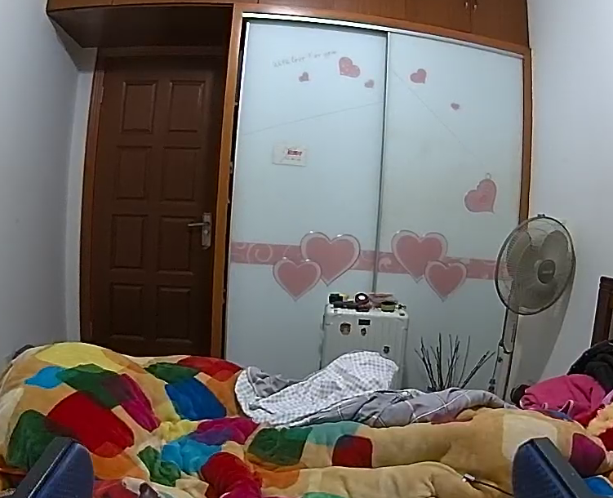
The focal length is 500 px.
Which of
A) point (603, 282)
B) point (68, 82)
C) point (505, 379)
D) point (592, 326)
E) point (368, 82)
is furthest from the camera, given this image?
point (68, 82)

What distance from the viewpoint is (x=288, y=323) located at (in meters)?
2.40

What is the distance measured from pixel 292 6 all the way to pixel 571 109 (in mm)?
1420

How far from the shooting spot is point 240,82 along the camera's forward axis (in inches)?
91.82

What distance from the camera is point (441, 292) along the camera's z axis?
244.7cm

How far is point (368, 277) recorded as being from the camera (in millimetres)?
2426

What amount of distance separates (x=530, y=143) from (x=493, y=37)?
60.2 cm

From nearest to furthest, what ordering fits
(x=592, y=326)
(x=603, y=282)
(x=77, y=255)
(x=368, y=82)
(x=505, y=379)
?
1. (x=603, y=282)
2. (x=592, y=326)
3. (x=505, y=379)
4. (x=368, y=82)
5. (x=77, y=255)

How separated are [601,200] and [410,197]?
931 mm

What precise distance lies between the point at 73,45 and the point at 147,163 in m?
0.90

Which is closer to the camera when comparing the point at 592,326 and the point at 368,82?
the point at 592,326

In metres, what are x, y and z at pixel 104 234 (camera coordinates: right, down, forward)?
(-1.233, -0.106, 2.898)

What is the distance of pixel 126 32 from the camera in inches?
102.20

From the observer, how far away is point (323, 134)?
2386 millimetres

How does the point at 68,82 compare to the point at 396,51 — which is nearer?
the point at 396,51

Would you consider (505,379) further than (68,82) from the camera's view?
No

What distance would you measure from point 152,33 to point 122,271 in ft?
4.72

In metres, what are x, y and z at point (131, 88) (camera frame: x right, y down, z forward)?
(-1.075, -1.012, 2.874)

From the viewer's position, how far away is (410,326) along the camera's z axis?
243.5 centimetres

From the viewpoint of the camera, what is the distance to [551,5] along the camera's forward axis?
215.2 centimetres

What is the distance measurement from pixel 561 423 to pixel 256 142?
186.5cm

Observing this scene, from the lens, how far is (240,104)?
2.35 meters

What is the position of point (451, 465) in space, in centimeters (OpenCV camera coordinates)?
(28.1, 41.0, 87.0)
